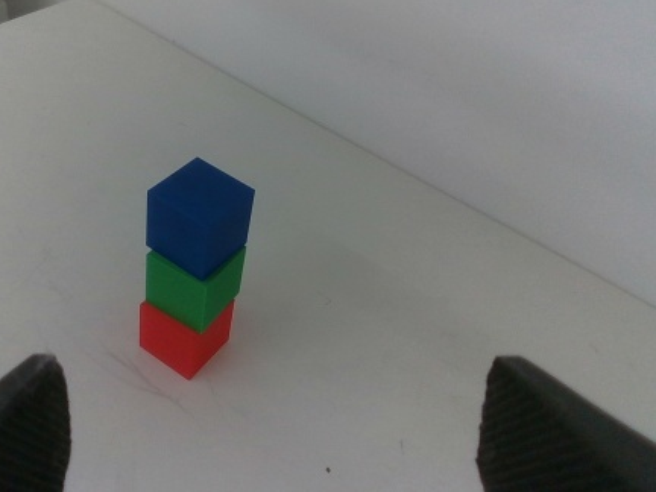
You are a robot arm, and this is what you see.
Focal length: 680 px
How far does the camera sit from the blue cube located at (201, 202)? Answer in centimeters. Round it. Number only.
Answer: 42
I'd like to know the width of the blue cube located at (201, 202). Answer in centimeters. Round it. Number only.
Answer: 7
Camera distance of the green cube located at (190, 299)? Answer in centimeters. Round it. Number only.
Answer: 45
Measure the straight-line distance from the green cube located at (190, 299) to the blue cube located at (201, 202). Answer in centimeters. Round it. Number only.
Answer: 7
